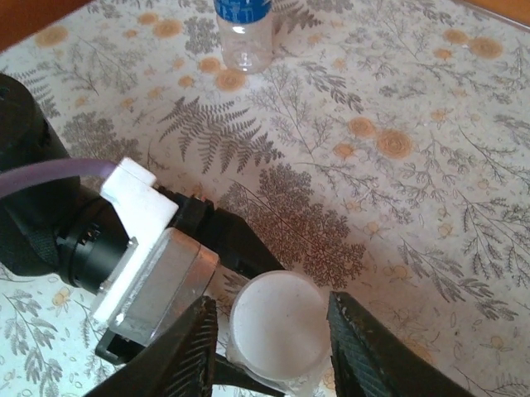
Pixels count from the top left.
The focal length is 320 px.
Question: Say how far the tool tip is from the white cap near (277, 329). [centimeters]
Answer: approx 2.7 centimeters

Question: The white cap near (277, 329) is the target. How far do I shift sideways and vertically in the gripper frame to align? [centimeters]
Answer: right 0.2 centimeters and down 2.3 centimeters

